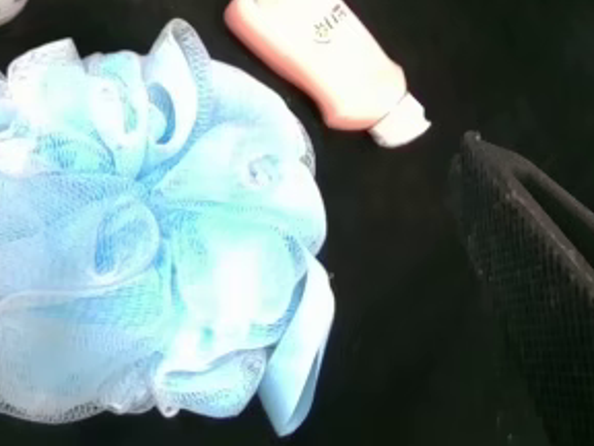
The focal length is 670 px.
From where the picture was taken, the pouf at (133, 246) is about 18.6cm away.
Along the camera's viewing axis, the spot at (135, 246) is 18.6cm out.
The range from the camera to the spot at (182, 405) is 21.2cm.
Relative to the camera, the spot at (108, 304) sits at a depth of 18.3cm.
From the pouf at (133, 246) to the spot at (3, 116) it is 5.9cm.
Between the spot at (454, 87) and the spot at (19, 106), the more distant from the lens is the spot at (454, 87).
